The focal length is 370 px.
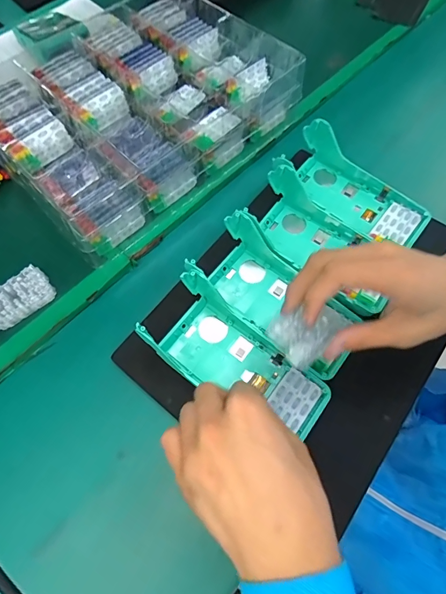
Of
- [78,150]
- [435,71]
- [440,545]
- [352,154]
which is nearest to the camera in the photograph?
[440,545]

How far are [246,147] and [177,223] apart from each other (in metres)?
0.142

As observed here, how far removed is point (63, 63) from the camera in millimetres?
439

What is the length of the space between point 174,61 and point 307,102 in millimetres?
184

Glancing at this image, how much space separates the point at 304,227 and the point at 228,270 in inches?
4.08

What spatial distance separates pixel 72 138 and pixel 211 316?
26.5 centimetres

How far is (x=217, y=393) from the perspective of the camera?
273 mm

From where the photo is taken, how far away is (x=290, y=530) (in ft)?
0.679

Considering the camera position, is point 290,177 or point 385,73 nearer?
point 290,177

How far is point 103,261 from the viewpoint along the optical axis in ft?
1.314

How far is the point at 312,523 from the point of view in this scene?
0.211 m

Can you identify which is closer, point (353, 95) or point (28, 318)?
point (28, 318)

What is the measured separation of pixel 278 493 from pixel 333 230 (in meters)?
0.288

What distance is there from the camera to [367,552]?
34.5 cm

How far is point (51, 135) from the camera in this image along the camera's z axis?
400 millimetres

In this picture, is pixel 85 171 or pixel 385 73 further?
pixel 385 73

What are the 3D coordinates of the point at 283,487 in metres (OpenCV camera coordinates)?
(0.033, 0.105, 0.216)

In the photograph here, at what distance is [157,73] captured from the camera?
0.446m

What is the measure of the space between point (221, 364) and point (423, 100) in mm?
739

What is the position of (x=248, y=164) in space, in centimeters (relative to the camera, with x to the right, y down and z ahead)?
(3.2, -16.9, 46.2)

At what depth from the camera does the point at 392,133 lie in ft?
2.804

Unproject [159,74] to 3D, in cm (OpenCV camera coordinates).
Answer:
(-8.1, -28.2, 44.8)

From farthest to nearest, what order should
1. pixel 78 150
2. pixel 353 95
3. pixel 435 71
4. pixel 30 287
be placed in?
pixel 353 95 > pixel 435 71 > pixel 78 150 > pixel 30 287
